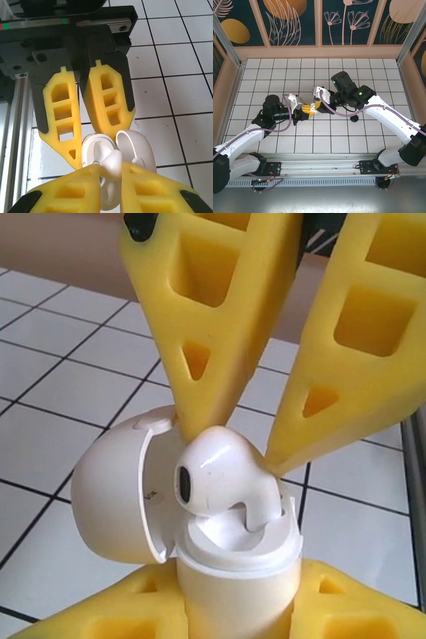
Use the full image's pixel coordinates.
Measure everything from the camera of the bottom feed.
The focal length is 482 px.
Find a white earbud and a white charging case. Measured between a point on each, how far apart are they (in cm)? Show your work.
White earbud: pixel (209, 476), depth ≈ 7.7 cm
White charging case: pixel (230, 610), depth ≈ 7.1 cm
Offset in the image plane ≈ 2.0 cm
Depth offset = 7.7 - 7.1 = 0.6 cm
Straight-line distance = √(offset in the image plane² + depth offset²) = √(2.0² + 0.6²) = 2.1 cm
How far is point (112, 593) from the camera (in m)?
0.075
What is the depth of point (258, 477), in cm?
8.1
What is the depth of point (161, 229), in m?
0.080
